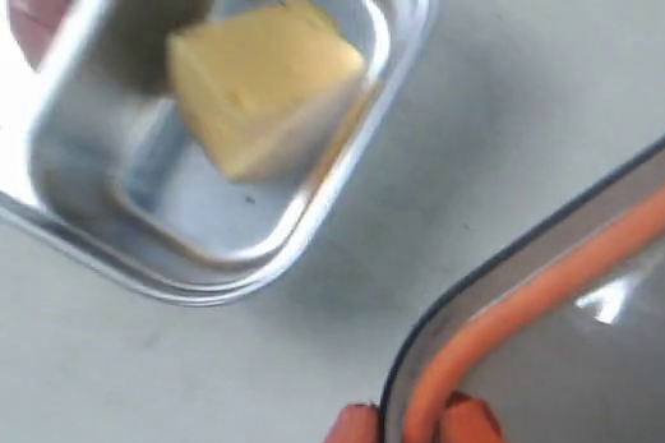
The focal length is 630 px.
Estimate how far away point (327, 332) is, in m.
0.253
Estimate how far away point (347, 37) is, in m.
0.241
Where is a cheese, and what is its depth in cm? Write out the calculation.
Pixel: (264, 86)
Edges: (180, 114), (365, 65)
Apparent size = √((365 − 180)² + (114 − 65)²) = 191 px
True size ≈ 6.8 cm
Distance = focal length × true size / apparent size = 630 × 6.8 / 191 = 22.4 cm
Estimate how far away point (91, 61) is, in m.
0.197
